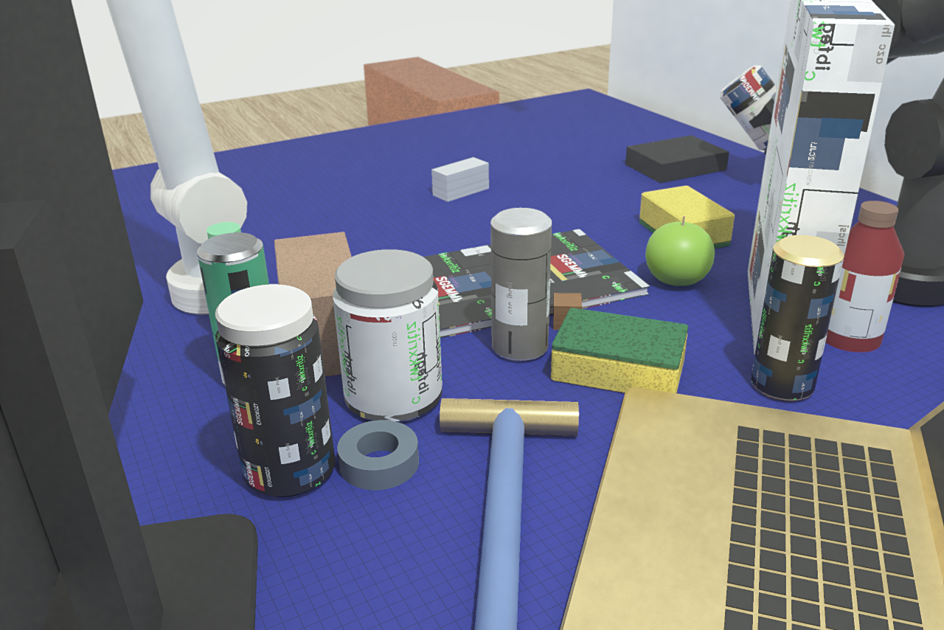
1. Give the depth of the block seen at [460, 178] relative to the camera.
about 44.2 in
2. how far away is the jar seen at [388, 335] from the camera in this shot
about 25.5 in
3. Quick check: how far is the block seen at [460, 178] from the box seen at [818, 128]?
about 21.7 in
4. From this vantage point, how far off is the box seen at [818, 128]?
about 25.7 in
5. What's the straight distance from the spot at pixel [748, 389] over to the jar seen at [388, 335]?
about 12.6 in
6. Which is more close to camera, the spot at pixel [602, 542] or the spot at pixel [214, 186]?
the spot at pixel [602, 542]
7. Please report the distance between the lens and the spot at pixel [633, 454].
about 25.1 in
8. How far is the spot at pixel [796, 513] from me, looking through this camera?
about 22.7 in
